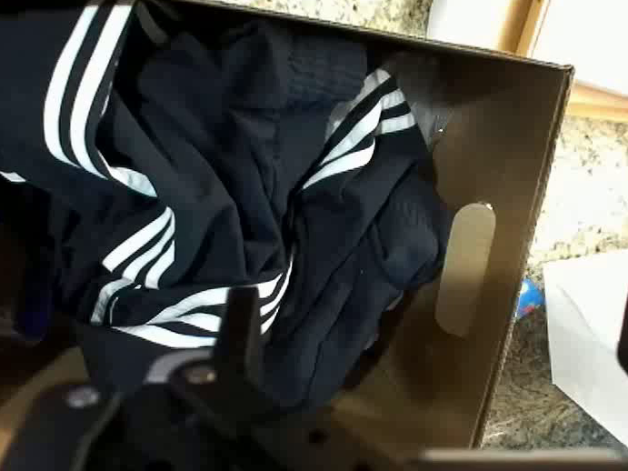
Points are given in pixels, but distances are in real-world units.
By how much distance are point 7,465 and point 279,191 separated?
13.09 inches

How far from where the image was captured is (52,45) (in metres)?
0.359

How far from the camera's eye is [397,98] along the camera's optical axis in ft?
1.540

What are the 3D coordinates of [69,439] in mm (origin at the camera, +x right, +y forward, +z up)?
(-36, 97, -30)

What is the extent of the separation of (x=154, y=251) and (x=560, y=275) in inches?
18.06

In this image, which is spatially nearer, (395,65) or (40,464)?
(40,464)

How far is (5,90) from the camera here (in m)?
0.369

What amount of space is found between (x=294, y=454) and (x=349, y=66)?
34.1 centimetres

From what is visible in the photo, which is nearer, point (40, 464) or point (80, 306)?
point (40, 464)

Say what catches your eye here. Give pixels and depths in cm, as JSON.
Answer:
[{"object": "jacket", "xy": [230, 164], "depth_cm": 39.4}]

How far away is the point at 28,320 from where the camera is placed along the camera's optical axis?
1.727 feet

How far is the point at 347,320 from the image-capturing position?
1.520 feet

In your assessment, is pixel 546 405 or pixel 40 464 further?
pixel 546 405

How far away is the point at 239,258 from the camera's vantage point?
413mm

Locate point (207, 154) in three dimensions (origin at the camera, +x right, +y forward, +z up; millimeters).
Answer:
(-62, 392, 48)

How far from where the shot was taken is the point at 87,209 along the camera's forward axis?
1.546ft

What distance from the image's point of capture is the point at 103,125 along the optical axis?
1.215ft

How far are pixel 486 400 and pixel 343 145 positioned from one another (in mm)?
213
